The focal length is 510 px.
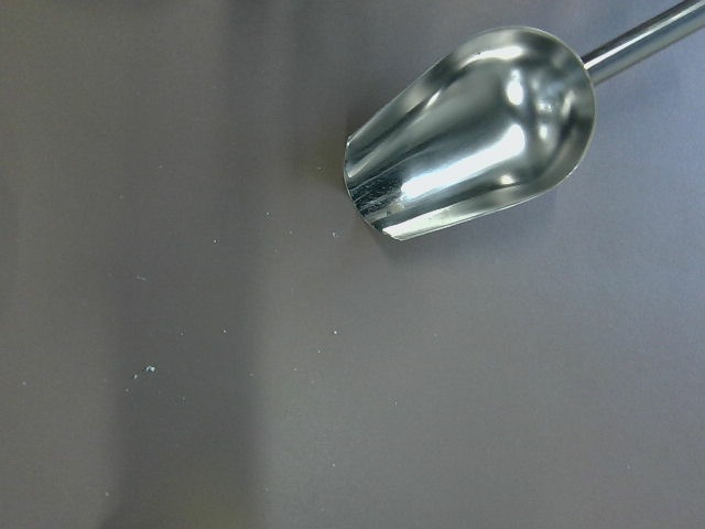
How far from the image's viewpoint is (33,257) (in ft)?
1.04

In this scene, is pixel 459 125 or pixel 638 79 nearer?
pixel 459 125

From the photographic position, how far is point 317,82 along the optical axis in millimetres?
323

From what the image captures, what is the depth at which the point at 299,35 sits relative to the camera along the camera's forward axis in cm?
32.2

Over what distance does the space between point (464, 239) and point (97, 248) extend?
0.23 metres

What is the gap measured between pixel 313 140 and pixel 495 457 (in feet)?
0.79

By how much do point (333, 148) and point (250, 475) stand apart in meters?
0.22

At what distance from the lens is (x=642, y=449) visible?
1.133ft

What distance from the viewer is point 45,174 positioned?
0.32 metres

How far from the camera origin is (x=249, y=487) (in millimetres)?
332

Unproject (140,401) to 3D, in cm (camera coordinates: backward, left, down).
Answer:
(-32.6, 13.7, 8.9)

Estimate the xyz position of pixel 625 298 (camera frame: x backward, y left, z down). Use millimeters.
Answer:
(-340, -181, 24)

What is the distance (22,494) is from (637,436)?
40.6cm

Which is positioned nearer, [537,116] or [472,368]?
[537,116]

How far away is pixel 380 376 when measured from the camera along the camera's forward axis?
33.3cm

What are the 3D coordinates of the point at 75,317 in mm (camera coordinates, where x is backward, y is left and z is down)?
(-321, 176, 35)

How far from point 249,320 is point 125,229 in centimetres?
9.6

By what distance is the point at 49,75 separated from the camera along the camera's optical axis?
314 millimetres

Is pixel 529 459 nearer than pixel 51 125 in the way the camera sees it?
No

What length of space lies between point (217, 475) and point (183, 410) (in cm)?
4.8

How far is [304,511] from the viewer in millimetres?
335
